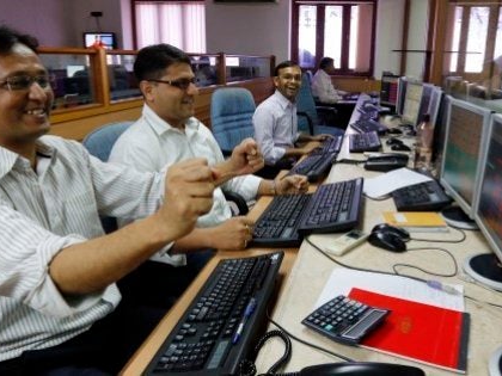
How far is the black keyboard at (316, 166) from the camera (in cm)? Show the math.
Edge pixels: (290, 172), (336, 153)
Actual size ≈ 25.4 cm
Size in pixels = √((336 − 290)² + (172 − 153)²) = 50 px
Focal length ≈ 450 px
Distance from the camera = focal length × actual size / size in pixels = 450 × 25.4 / 50 = 228.6 cm
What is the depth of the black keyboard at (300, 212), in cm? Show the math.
Edge pixels: (253, 230), (363, 201)
Actual size ≈ 37.1 cm
Size in pixels = √((363 − 253)² + (230 − 201)²) = 114 px
Distance from the camera = focal length × actual size / size in pixels = 450 × 37.1 / 114 = 146.4 cm
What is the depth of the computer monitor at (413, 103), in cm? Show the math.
Edge pixels: (415, 82), (408, 122)
Actual size ≈ 32.4 cm
Size in pixels = √((415 − 408)² + (122 − 82)²) = 41 px
Distance from the camera = focal length × actual size / size in pixels = 450 × 32.4 / 41 = 355.6 cm
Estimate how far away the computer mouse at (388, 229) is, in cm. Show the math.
Edge pixels: (372, 228), (410, 236)
Actual size ≈ 11.4 cm
Size in pixels = √((410 − 372)² + (236 − 228)²) = 39 px
Distance from the camera = focal length × actual size / size in pixels = 450 × 11.4 / 39 = 131.5 cm
